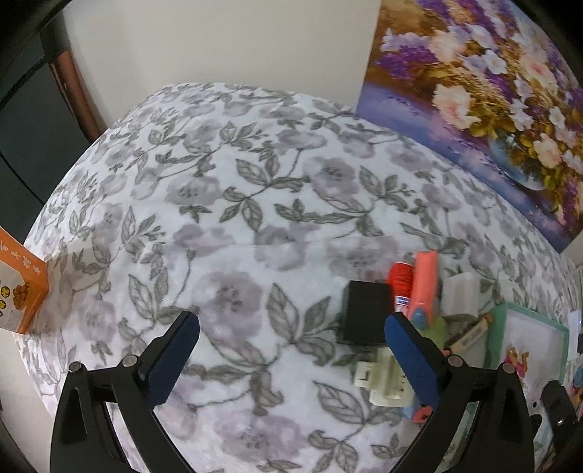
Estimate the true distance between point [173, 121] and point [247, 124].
153 millimeters
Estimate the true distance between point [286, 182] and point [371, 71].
240 millimeters
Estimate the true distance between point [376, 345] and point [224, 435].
156 millimeters
